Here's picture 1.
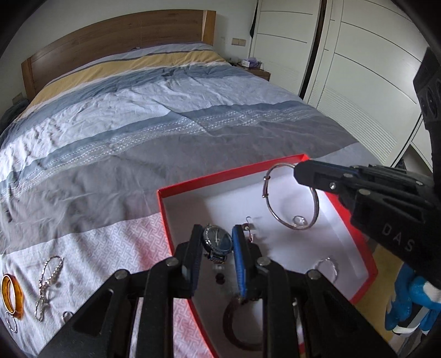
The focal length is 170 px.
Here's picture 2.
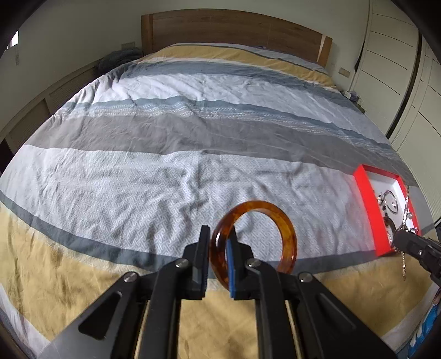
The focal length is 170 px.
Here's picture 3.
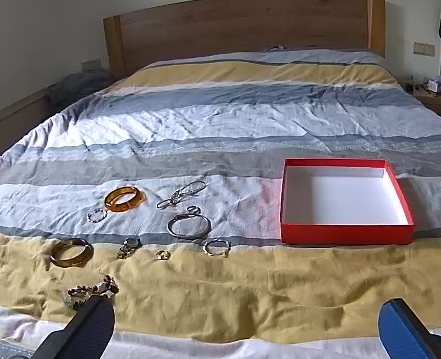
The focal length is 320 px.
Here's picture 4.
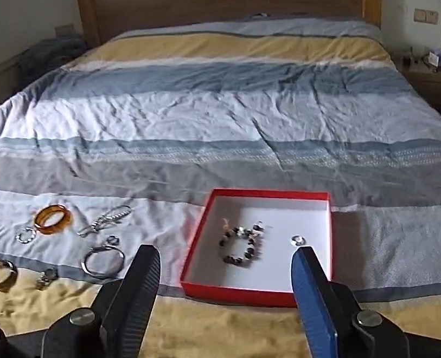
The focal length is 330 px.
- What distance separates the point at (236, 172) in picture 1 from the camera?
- Around 195mm.
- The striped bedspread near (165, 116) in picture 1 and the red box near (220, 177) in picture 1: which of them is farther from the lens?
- the striped bedspread
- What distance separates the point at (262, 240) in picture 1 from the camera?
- About 181mm from the camera.
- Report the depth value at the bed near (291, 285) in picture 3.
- Roughly 381mm.
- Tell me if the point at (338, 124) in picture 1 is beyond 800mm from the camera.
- no
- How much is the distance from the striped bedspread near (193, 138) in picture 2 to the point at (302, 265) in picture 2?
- About 289mm, straight-line.
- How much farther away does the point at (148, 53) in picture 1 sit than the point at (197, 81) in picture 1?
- Roughly 259mm.
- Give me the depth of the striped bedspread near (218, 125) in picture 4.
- 892mm, roughly.
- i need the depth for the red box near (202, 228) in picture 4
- It's roughly 541mm from the lens.
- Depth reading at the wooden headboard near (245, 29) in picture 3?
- It's 1834mm away.
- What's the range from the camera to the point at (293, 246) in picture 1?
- About 177mm from the camera.
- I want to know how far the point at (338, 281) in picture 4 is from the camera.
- 443mm or so.
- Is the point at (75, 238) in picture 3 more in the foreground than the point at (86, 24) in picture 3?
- yes
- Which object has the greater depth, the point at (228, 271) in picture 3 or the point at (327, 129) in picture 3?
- It's the point at (327, 129) in picture 3.
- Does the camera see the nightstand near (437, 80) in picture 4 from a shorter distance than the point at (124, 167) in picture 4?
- no
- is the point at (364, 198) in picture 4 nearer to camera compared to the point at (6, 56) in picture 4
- yes
